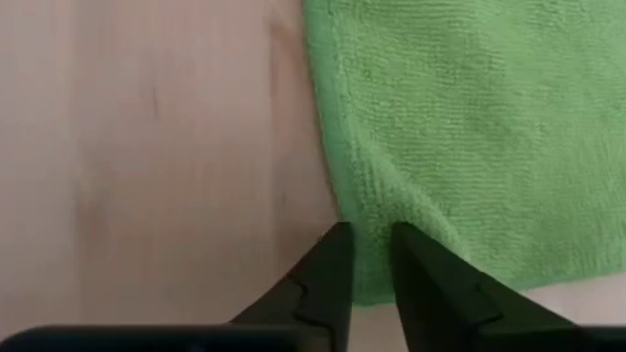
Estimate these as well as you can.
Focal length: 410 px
Who's closer to the camera, pixel (542,15) or pixel (47,322)?
[1] pixel (542,15)
[2] pixel (47,322)
[2] pixel (47,322)

Which is nearer to the camera, would you say: pixel (542,138) or pixel (223,248)?
[1] pixel (223,248)
[2] pixel (542,138)
[1] pixel (223,248)

Estimate the distance from the camera to pixel (123,121).
[1] 98 mm
[2] 52 mm
[3] 184 mm
[4] 28 mm
[1] 98 mm

How far away does pixel (330,23) sit from the point where this was shot?
[1] 172 mm
[2] 108 mm
[3] 273 mm
[2] 108 mm

how far away is pixel (235,172) from the camera in this shot
[1] 51 mm
[2] 104 mm
[2] 104 mm

how far is it pixel (330,23) to pixel (123,121)
[1] 57 mm
[2] 38 mm
[1] 57 mm

